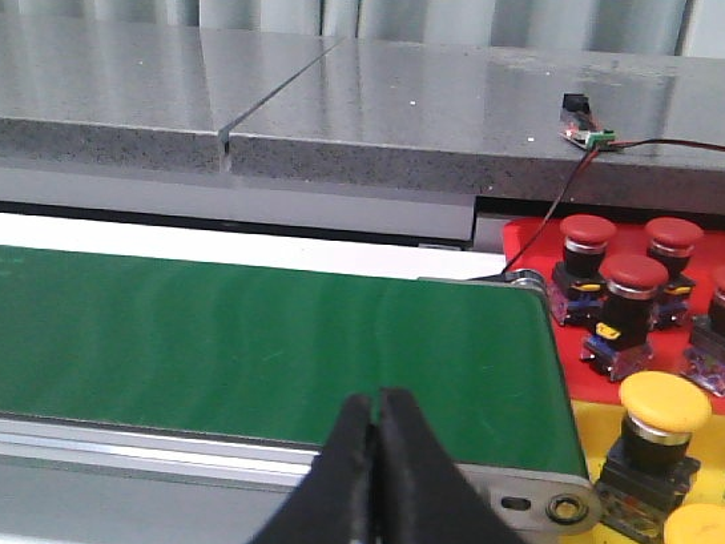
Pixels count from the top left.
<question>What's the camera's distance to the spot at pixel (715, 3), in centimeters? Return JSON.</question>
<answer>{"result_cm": 102.9}</answer>
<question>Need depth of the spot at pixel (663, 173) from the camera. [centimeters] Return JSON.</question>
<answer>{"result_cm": 52.7}</answer>
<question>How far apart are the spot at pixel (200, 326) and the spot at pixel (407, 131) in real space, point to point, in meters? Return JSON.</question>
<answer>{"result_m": 0.316}</answer>
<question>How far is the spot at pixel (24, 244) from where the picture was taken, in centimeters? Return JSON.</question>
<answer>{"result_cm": 58.8}</answer>
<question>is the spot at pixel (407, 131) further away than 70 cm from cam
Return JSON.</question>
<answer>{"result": false}</answer>
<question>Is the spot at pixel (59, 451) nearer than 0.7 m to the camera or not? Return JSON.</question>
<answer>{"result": true}</answer>
